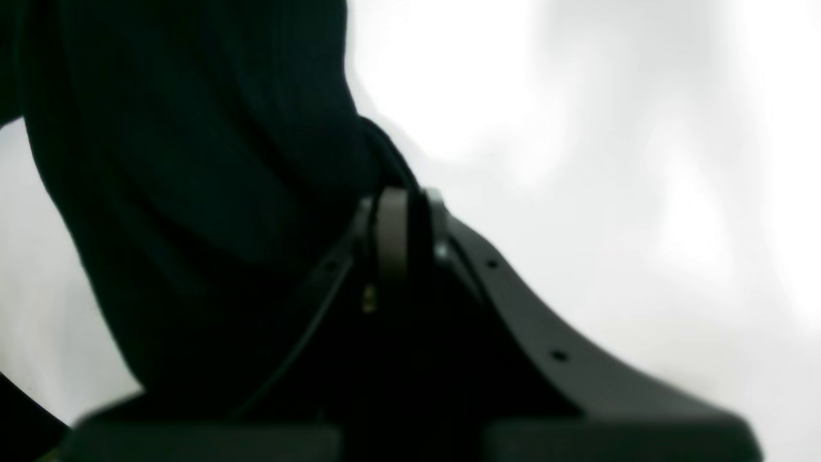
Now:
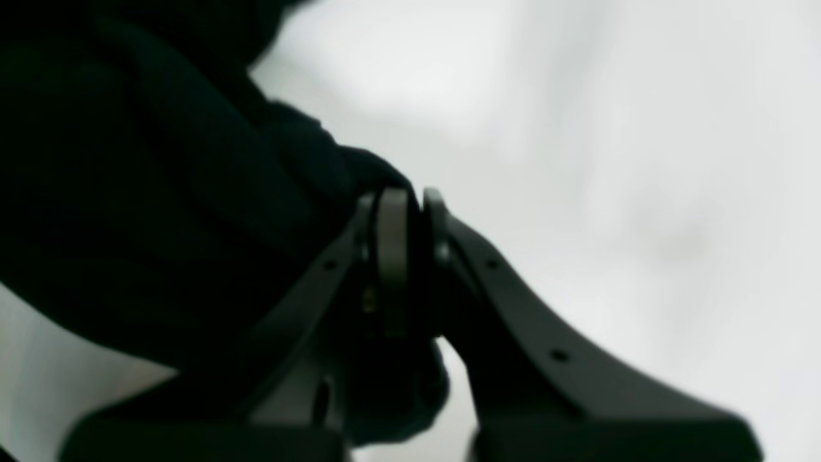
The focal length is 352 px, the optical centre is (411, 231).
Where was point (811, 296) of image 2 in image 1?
out of view
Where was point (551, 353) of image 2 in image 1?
on the gripper
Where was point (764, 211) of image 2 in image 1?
out of view
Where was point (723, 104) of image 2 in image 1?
out of view
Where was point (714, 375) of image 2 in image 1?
out of view
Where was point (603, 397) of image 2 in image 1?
on the gripper
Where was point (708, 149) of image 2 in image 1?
out of view
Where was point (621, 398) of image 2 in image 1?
on the gripper
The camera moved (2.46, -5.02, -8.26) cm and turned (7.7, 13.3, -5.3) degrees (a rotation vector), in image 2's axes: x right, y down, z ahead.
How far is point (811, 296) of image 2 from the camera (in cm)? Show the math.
Match in image 1: out of view, so can't triangulate
Depth by eye ~ 22.5 cm
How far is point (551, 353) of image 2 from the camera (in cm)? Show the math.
Match in image 1: it moves with the camera, so can't triangulate
Depth by eye ~ 5.8 cm
